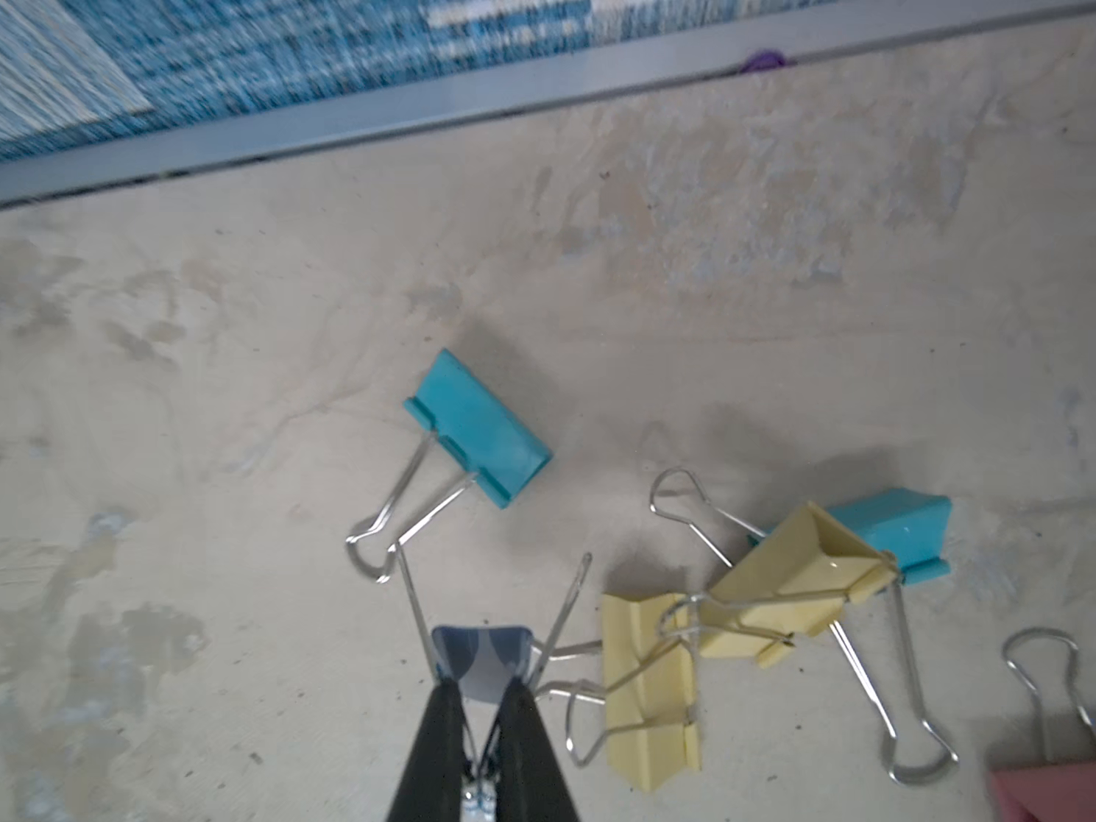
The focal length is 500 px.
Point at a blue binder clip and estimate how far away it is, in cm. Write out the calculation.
Position in the image: (500, 455)
Endpoints: (349, 556), (500, 402)
Apparent size = sqrt((500 - 349)**2 + (556 - 402)**2) = 216 px
Physical size ~ 8.0 cm
Depth = focal length * physical size / apparent size = 500 * 8.0 / 216 = 18.5 cm
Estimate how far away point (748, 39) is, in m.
0.208
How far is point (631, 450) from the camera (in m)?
0.179
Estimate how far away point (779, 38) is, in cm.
20.6
